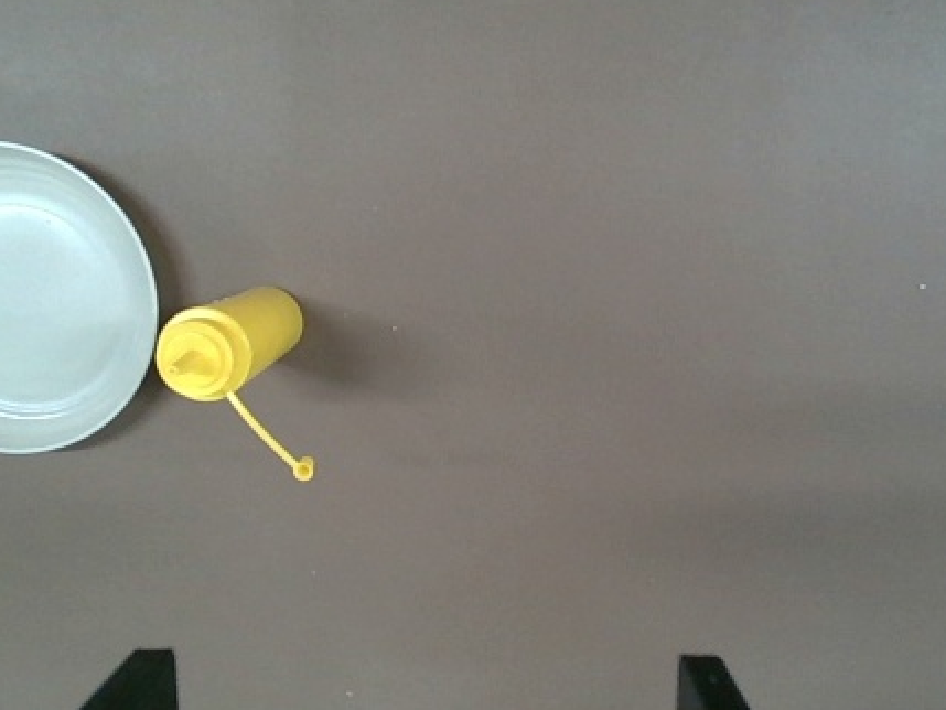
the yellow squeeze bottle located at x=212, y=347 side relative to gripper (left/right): Left.
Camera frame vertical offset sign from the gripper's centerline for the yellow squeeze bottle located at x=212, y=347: Up.
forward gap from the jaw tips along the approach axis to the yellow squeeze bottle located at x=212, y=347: 25.5 centimetres.
